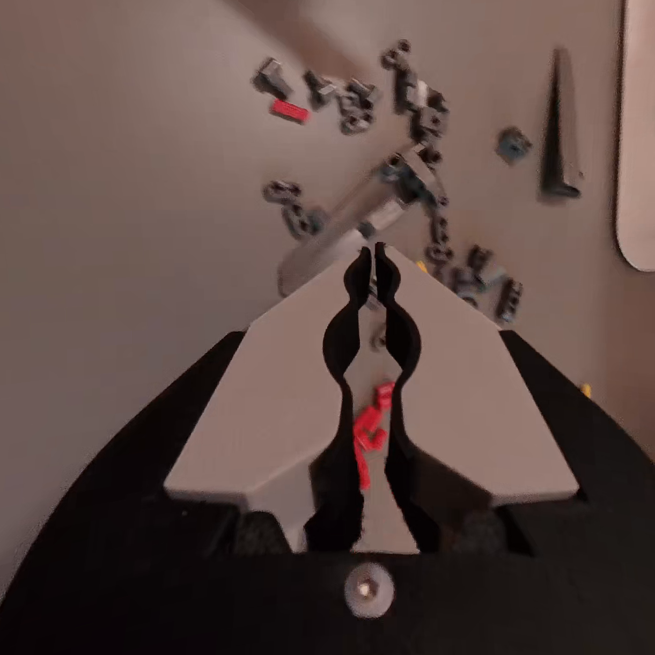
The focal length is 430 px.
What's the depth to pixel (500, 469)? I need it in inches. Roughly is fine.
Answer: 3 in
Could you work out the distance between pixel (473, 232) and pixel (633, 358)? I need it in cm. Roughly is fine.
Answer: 16 cm
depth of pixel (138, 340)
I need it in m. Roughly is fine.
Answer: 0.17 m
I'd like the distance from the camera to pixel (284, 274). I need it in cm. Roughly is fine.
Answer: 19 cm
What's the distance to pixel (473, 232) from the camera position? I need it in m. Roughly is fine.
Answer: 0.22 m
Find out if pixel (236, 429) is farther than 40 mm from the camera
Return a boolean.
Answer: True
